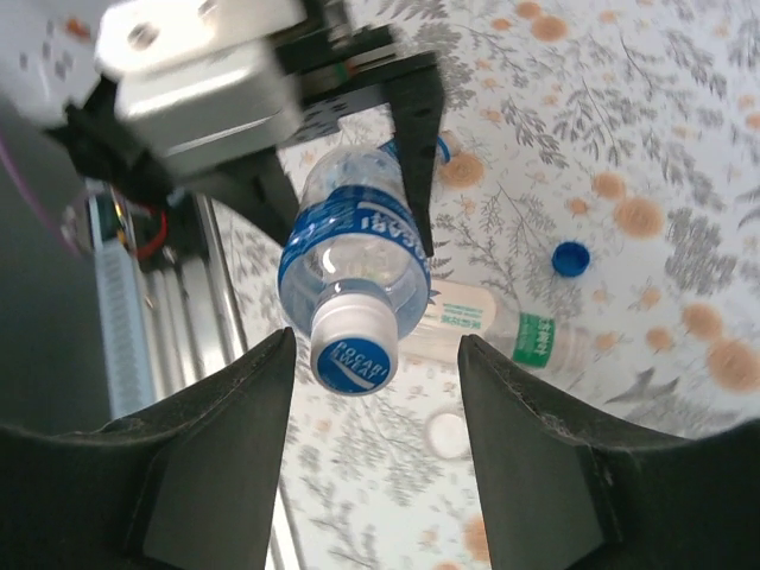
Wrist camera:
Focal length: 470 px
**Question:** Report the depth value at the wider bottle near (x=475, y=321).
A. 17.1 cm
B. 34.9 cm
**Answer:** B

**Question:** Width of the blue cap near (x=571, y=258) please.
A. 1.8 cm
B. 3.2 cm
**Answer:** B

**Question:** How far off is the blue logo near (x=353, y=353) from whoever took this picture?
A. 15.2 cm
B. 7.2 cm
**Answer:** A

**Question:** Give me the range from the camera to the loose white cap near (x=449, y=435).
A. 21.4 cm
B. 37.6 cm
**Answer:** B

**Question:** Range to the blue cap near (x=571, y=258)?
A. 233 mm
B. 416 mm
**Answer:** B

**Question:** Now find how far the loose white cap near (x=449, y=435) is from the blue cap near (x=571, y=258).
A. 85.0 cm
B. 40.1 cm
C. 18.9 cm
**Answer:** C

